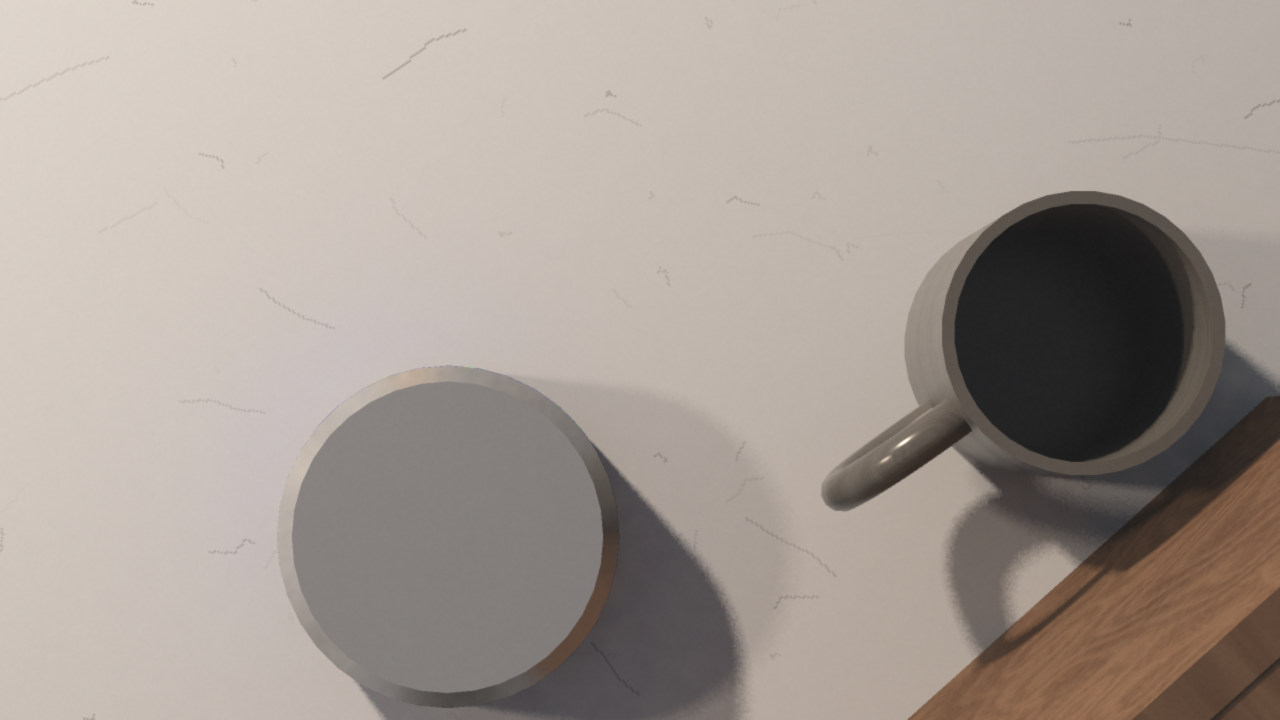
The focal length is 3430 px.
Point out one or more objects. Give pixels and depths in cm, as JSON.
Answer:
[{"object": "mug", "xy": [1052, 347], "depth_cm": 88.3}]

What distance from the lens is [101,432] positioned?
0.88 metres

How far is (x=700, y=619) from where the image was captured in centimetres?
88.3

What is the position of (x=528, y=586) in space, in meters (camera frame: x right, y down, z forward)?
(-0.028, 0.056, 0.848)

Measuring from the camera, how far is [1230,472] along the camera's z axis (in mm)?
821

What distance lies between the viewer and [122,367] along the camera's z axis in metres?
0.88

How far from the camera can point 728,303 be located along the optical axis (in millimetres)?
886

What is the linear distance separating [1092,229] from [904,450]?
8.8 centimetres

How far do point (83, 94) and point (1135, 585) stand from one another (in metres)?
0.30

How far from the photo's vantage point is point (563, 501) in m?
0.85

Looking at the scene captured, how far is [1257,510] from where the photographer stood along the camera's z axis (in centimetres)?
74.2

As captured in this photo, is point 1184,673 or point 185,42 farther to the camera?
point 185,42

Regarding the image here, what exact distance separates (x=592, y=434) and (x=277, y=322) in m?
0.09

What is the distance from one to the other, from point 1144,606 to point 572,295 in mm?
201

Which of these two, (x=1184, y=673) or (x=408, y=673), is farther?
(x=408, y=673)

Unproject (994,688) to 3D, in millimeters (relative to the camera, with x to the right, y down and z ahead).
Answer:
(84, 78, 813)

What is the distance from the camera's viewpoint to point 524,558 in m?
0.85
